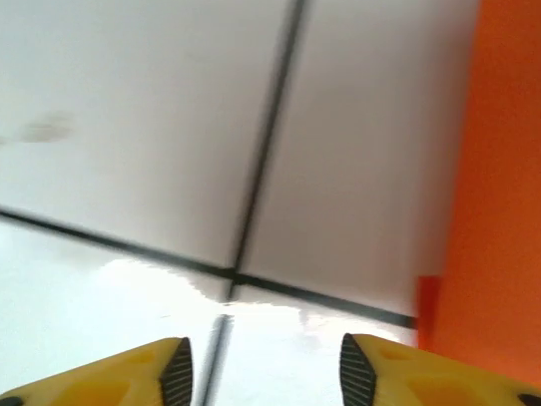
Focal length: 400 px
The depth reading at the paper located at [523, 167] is 4.3 in.
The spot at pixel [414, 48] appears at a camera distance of 4.1 in.
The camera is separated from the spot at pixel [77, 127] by 4.5 in.
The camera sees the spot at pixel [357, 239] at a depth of 4.6 in.
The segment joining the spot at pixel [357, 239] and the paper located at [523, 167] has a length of 1.9 in.
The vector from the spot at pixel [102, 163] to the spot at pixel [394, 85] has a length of 3.4 in.
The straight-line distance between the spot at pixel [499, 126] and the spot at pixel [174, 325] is 4.4 in.
